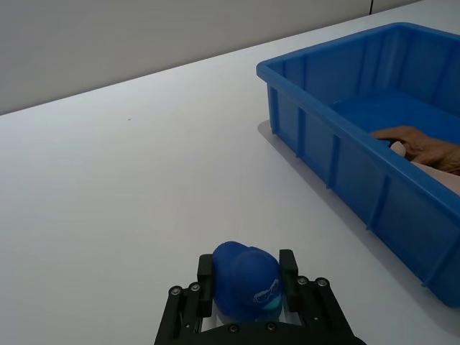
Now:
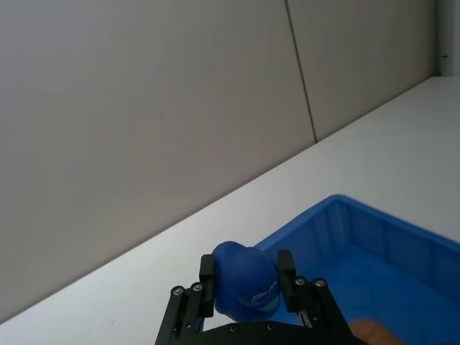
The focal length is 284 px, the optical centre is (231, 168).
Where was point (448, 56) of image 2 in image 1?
out of view
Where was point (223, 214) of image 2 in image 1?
[252, 59]
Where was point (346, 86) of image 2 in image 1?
out of view
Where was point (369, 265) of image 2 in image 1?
[408, 107]
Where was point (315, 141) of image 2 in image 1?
[367, 17]
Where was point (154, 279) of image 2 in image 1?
[172, 96]
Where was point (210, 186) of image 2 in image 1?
[243, 30]
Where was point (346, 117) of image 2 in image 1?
out of view
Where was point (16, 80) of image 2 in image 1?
out of view
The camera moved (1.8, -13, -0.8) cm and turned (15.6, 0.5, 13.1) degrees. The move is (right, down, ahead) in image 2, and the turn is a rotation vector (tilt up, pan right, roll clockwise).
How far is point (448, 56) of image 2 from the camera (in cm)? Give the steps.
Same point in image 1: out of view, so can't triangulate
Depth by eye ≈ 67.6 cm
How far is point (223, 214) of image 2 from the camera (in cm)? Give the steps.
Same point in image 1: (252, 59)
Lens distortion: small
Corrected for the turn = (252, 59) rotated by (-15.6, -0.5, -13.1) degrees = (233, 139)
Shift in y = 139 − 214 = -75 px
Pixels from centre = 139 − 168 = -29 px
Depth = (focal length × move down − pixels from centre × move ahead) ÷ shift = (284 × (-13) − (-29) × (-0.8)) ÷ (-75) = (-3692 − 23.2) ÷ (-75) = -3715.2 ÷ (-75) = 49.5 cm
